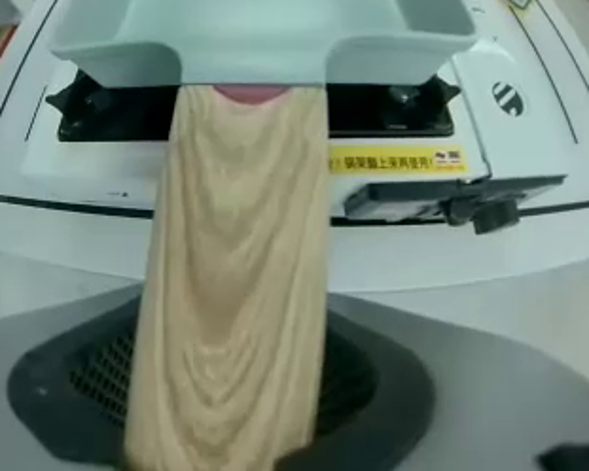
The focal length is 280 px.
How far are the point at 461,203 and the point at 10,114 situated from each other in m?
0.394

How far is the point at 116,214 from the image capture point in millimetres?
194

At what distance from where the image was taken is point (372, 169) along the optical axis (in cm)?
13.4

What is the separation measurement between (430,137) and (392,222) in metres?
0.089

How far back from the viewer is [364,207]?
0.154 metres

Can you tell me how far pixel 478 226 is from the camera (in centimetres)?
18.7

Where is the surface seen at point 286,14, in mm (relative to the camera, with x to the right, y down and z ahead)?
(1, -100, 107)

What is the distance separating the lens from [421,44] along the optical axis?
0.085 meters

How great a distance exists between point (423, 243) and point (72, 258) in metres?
0.265

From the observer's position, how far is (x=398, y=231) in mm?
216

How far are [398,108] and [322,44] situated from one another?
0.068 metres

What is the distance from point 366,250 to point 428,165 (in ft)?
0.293

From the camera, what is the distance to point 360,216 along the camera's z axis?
176 mm

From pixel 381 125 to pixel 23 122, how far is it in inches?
12.64

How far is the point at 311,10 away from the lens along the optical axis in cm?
10.9

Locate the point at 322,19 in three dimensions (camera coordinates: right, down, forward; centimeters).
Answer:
(1.8, -9.7, 11.0)

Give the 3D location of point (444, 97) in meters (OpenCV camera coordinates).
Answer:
(0.077, -0.062, 0.128)

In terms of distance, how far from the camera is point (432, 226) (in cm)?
22.0
